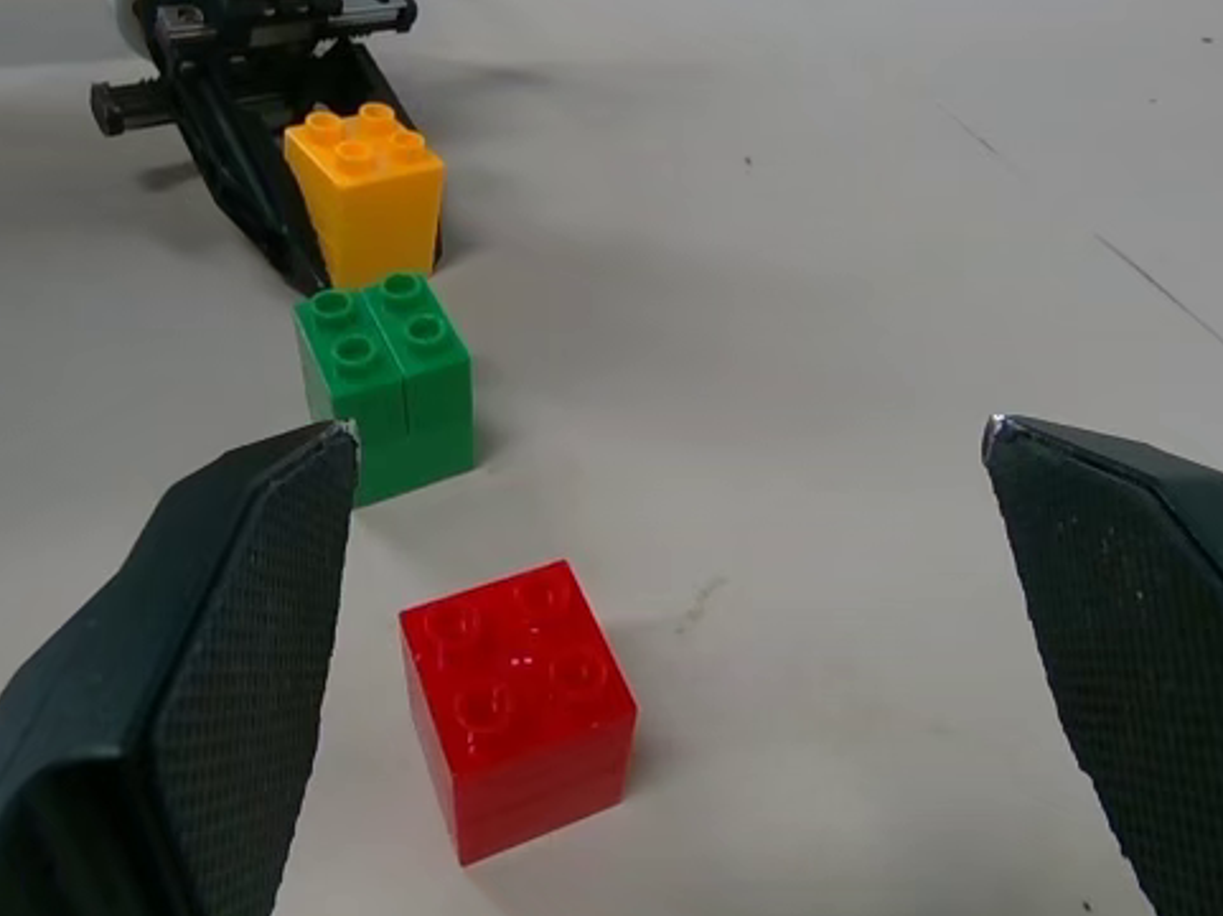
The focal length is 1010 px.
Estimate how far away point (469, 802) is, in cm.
14.9
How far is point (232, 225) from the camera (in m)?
0.29
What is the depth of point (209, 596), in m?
0.07
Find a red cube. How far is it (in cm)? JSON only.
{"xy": [519, 693], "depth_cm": 15.0}
